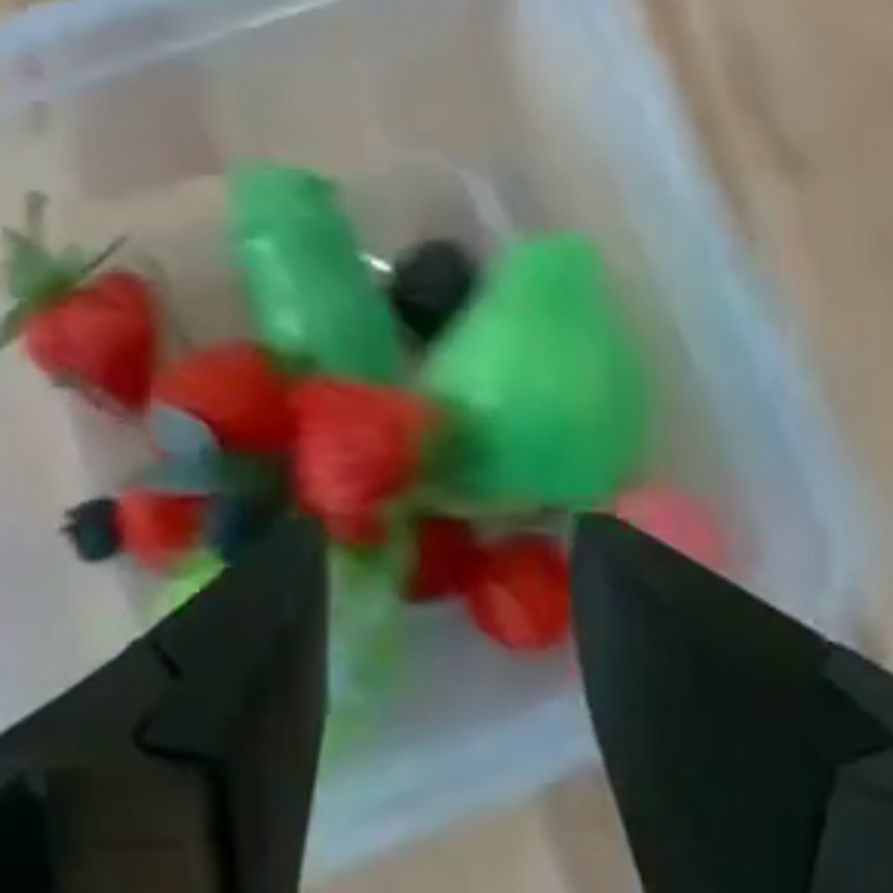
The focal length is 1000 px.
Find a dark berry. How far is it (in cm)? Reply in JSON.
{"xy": [437, 271], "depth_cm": 23.3}
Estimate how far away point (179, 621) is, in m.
0.077
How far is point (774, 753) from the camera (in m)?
0.064
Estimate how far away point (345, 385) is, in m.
0.205
